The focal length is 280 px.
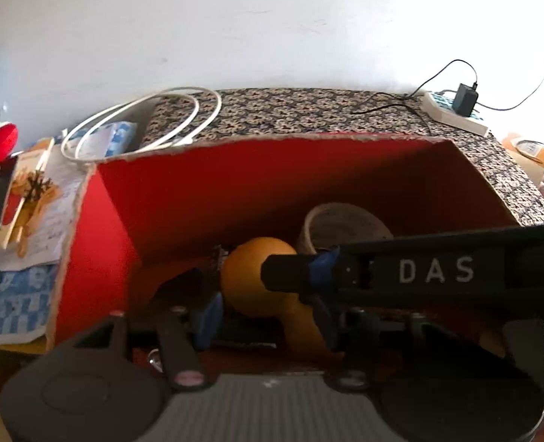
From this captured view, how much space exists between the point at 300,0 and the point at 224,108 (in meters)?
0.265

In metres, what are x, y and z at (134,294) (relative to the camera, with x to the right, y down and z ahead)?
(-0.117, 0.061, 0.210)

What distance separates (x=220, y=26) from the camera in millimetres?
427

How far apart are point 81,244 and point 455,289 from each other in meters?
0.171

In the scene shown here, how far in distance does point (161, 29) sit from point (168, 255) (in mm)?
436

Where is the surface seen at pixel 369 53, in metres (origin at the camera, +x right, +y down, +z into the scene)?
(0.211, -0.367, 0.504)

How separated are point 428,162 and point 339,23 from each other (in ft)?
1.344

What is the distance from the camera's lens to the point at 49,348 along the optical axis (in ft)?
0.267

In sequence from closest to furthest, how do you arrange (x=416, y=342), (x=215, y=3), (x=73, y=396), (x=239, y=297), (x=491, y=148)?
(x=73, y=396), (x=416, y=342), (x=239, y=297), (x=215, y=3), (x=491, y=148)

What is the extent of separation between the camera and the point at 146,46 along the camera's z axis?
0.420 meters

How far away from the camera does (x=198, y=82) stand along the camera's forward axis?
506mm

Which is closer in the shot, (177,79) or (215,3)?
(215,3)

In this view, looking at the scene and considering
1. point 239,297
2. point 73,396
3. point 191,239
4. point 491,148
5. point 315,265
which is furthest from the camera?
point 491,148

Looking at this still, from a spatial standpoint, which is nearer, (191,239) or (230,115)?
(191,239)

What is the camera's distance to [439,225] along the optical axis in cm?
24.0

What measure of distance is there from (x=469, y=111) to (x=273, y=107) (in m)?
0.429

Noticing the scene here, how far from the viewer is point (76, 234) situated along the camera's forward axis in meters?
0.126

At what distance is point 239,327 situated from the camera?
0.661 ft

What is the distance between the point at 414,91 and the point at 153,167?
662 millimetres

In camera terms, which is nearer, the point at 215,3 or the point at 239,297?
the point at 239,297

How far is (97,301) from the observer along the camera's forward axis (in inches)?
5.53

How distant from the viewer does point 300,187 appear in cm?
22.2

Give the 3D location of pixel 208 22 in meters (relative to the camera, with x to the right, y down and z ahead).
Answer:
(-0.119, -0.372, 0.416)
